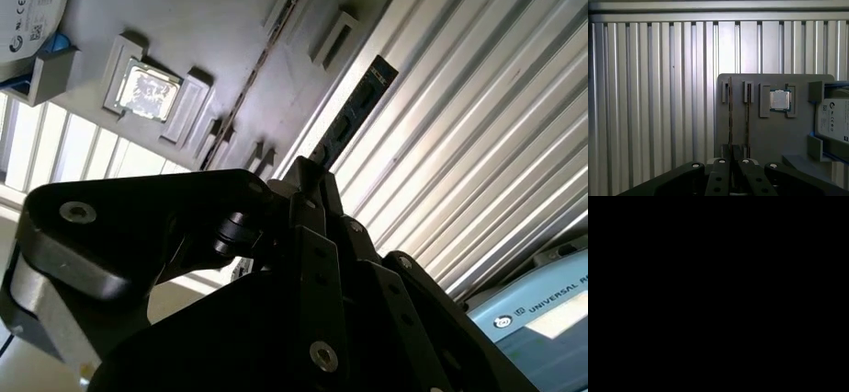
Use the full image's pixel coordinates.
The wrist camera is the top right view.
[request] What is the distance between the camera and the surface at column 788, row 163?
Options: 506 mm | 259 mm
[reply] 259 mm
[request] how about the square silver processor at pixel column 779, row 100, is it farther than 550 mm from the camera
Options: No | Yes
[reply] No
[request] quick q: the surface at column 635, row 67 under 200 mm from the cam?
Options: Yes | No
[reply] No
[request] What's the range from the camera to the surface at column 649, row 23?
Options: 65 mm | 287 mm | 137 mm
[reply] 287 mm
[request] Between the square silver processor at pixel column 779, row 100 and the surface at column 653, row 66, what's the distance?
Options: 492 mm | 229 mm
[reply] 229 mm
